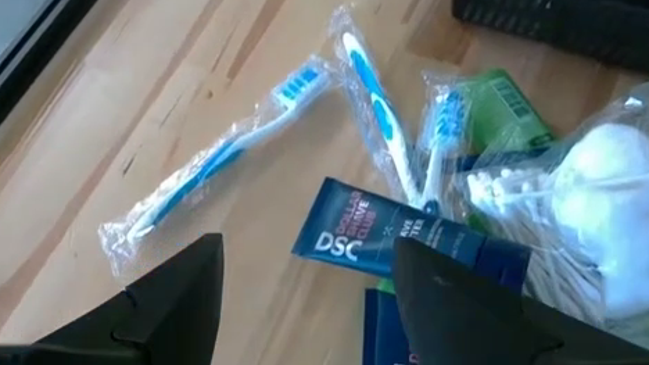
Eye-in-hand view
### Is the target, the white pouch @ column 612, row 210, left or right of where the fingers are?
right

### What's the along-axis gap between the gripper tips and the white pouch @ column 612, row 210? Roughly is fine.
7 cm

